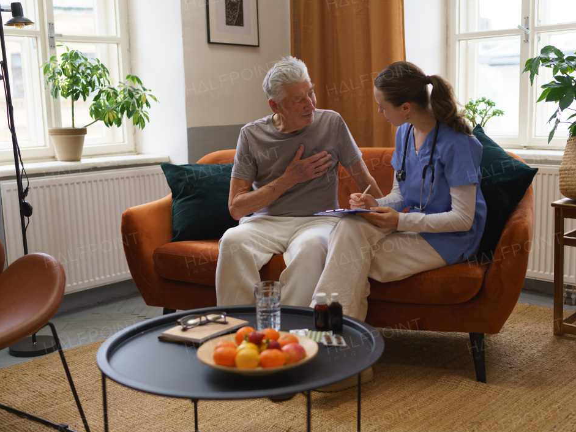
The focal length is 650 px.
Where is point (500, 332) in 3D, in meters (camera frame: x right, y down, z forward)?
(0.92, 0.51, 2.78)

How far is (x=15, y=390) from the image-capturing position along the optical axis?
7.74 ft

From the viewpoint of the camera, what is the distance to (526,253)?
2126 millimetres

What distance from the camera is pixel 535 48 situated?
3.44 m

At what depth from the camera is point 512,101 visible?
3616 millimetres

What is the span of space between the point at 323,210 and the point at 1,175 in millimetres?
1563

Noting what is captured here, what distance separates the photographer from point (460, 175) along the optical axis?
2.15 meters

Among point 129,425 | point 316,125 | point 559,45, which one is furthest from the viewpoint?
point 559,45

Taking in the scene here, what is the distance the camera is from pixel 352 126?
3.58 meters

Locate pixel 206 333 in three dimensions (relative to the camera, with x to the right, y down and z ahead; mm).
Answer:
(-208, 303, 1679)

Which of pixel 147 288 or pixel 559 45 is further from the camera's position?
pixel 559 45

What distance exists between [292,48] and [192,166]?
1343mm

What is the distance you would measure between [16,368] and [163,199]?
2.91 ft

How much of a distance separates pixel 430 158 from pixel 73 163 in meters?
1.95

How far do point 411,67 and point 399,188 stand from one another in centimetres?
48

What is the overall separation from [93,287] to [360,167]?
1.70 meters

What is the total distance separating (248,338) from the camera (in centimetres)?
150

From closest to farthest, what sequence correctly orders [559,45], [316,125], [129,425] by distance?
[129,425] → [316,125] → [559,45]

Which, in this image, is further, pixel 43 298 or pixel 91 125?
pixel 91 125

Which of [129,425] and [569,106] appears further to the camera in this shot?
[569,106]

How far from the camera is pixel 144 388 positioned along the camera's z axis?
4.51 feet

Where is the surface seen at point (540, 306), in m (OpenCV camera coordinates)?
(1.24, 0.45, 3.12)

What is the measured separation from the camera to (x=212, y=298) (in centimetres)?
256
